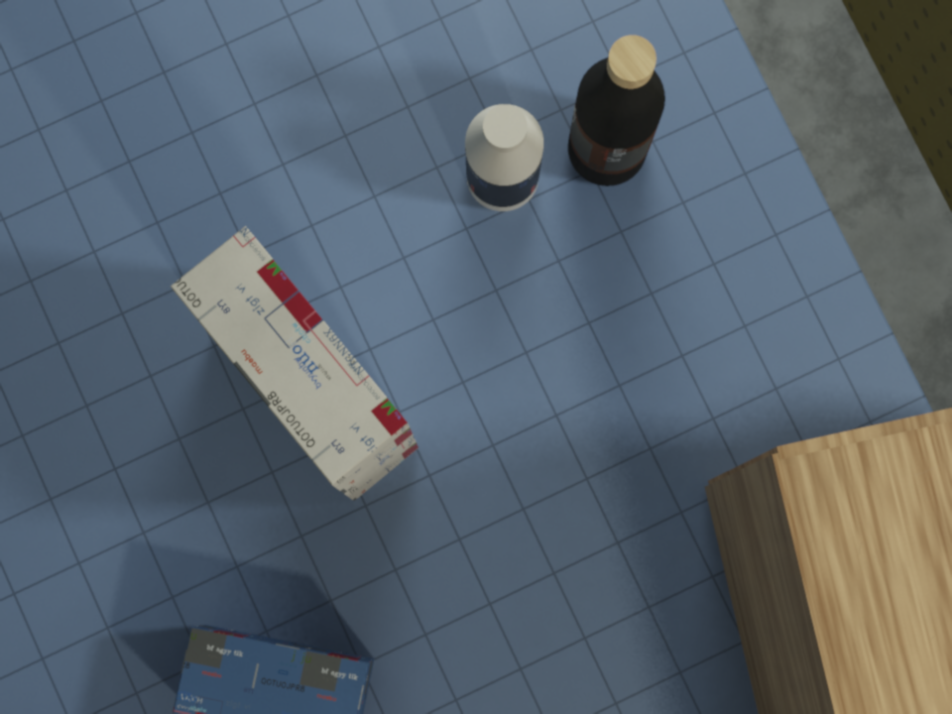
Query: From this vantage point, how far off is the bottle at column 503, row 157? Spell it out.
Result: One hundred twenty-four centimetres.
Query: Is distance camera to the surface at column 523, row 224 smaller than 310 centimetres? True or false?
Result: True.
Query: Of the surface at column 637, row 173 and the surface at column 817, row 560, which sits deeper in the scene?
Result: The surface at column 637, row 173.
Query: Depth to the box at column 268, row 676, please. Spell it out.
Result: One hundred twenty-five centimetres.
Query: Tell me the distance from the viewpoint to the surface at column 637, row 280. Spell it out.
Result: One hundred thirty-six centimetres.
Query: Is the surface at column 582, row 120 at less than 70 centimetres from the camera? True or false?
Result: False.
